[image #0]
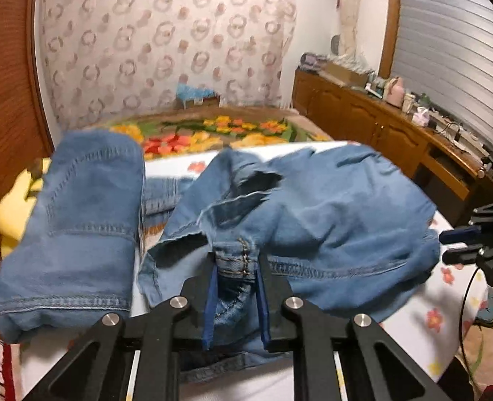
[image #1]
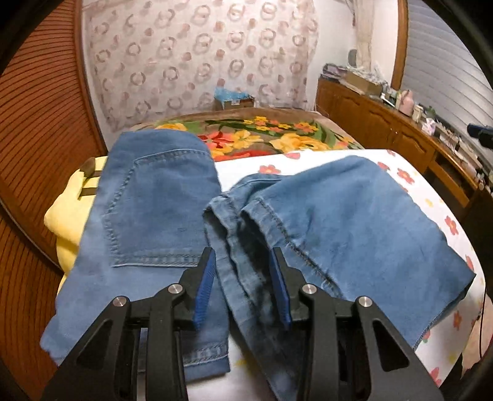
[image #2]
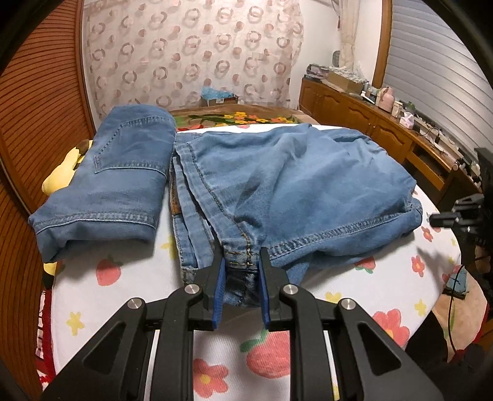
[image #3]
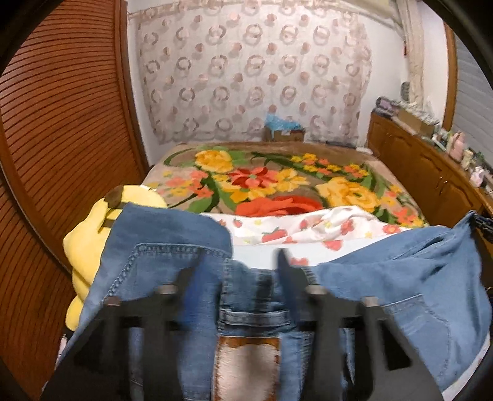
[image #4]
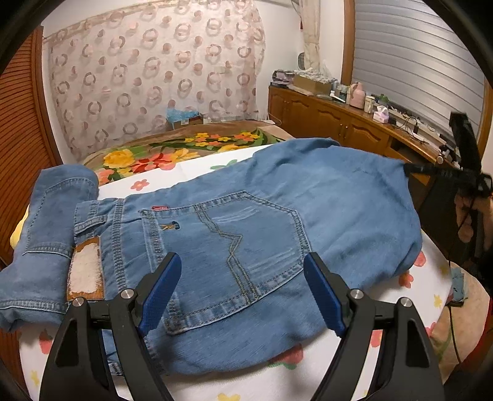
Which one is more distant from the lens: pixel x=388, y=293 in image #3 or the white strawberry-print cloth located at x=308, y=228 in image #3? white strawberry-print cloth located at x=308, y=228 in image #3
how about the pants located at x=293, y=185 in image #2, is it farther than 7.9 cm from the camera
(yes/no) yes
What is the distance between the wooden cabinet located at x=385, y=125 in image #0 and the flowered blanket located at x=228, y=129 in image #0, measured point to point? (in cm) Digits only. 103.6
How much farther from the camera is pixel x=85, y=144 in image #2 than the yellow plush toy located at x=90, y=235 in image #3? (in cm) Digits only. 10.9
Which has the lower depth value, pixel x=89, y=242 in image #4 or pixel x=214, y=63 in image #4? pixel x=89, y=242 in image #4
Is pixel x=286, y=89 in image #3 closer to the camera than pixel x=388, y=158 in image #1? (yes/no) no
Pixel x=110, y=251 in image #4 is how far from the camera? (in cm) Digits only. 15.6
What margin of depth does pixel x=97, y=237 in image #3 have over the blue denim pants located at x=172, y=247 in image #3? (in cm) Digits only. 16.7
